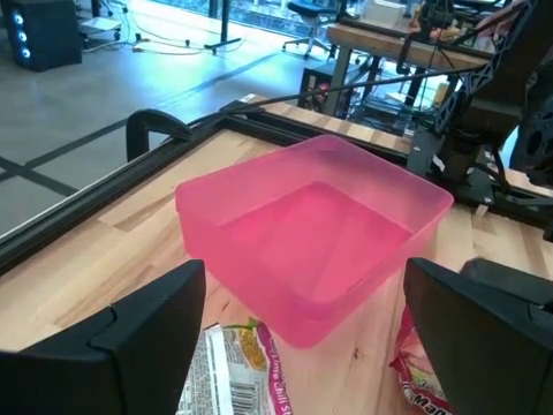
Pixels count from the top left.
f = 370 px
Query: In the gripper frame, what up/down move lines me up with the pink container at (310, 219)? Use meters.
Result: down by 0.109 m
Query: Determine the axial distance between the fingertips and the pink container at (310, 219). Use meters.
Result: 0.327 m
